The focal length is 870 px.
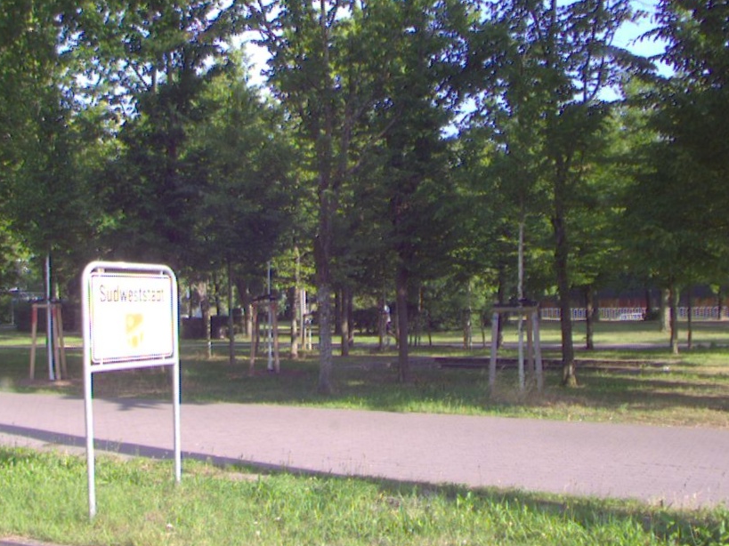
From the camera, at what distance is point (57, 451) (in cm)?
822

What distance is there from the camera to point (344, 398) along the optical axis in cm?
1224

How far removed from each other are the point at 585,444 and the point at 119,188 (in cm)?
816

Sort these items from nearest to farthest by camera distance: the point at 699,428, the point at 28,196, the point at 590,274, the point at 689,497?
the point at 689,497 → the point at 699,428 → the point at 28,196 → the point at 590,274

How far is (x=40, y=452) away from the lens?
811 cm

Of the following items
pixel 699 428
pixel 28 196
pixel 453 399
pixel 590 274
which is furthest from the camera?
pixel 590 274

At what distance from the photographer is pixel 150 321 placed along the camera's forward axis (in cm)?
646

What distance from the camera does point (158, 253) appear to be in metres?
13.8

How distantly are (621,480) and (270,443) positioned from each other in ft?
11.2

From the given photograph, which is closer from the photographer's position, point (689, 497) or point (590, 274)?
point (689, 497)

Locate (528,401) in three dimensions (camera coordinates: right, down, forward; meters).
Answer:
(2.11, 1.63, 11.63)

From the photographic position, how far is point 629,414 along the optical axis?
10538 millimetres

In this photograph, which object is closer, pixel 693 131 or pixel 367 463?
pixel 367 463

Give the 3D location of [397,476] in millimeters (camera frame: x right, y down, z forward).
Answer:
(262, 1608, 7142)

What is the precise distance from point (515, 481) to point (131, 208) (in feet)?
28.8

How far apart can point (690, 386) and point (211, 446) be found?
9.38 meters

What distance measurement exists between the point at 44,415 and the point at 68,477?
166 inches

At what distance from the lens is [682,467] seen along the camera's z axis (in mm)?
7418

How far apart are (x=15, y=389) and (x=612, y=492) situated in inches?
418

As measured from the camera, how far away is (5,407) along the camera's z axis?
38.6 ft

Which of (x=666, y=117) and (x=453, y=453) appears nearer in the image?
(x=453, y=453)

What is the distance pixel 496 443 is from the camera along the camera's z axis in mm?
8660

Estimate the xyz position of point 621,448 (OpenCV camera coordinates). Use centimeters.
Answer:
(237, 158, 832)
